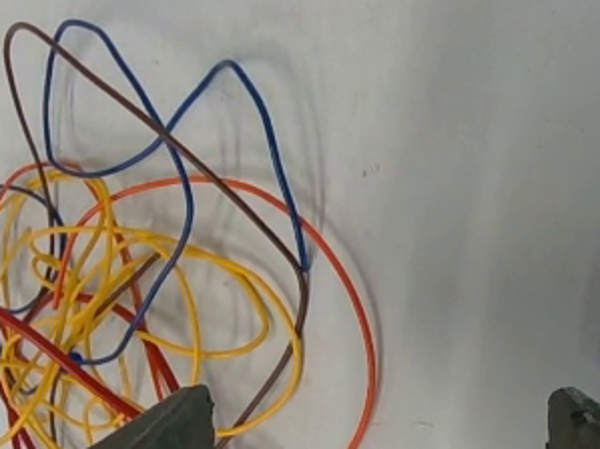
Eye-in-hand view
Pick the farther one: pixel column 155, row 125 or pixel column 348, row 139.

pixel column 155, row 125

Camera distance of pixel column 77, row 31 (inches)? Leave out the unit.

10.9

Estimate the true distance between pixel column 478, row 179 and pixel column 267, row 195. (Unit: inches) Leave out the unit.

2.6

